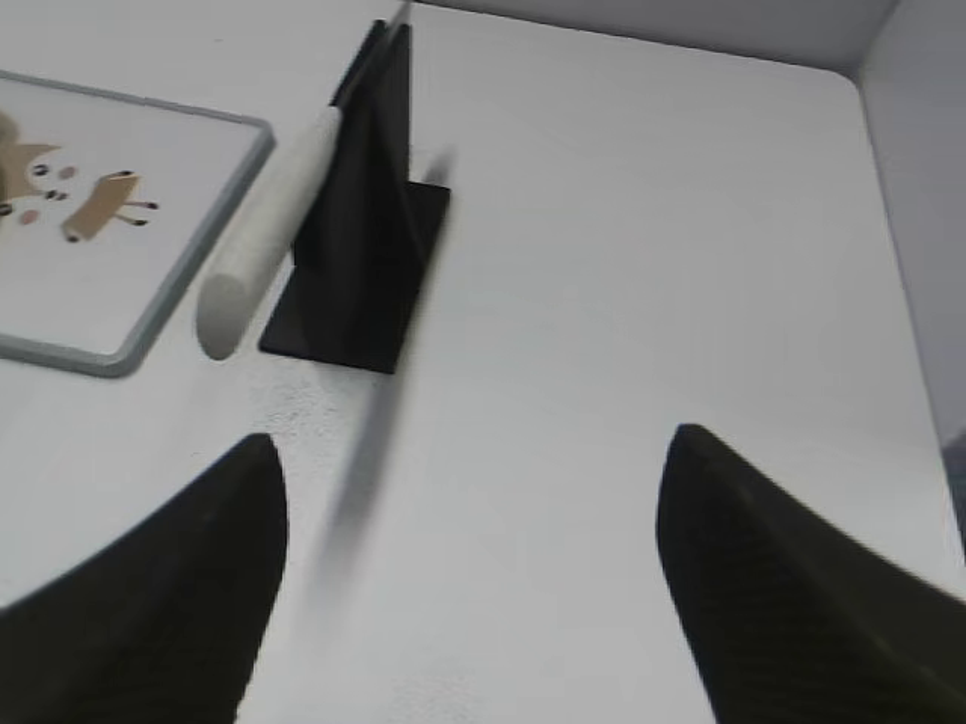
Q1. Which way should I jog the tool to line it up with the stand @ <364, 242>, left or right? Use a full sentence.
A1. Relative to the end effector, the stand @ <364, 242> falls on the left.

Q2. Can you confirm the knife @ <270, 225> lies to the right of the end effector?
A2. No

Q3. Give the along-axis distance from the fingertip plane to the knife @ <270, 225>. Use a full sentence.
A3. Counting only the direction the gripper points, the knife @ <270, 225> is ahead of the jaw tips by 6.6 inches.

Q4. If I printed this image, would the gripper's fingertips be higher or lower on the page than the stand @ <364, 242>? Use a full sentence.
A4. In the image, the gripper's fingertips appear lower than the stand @ <364, 242>.

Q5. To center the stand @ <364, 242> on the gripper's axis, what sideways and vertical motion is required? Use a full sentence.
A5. The alignment correction needed for the stand @ <364, 242> in the gripper frame is 2.2 inches to the left and 1.9 inches down.

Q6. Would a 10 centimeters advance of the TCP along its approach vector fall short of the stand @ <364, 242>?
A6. Yes

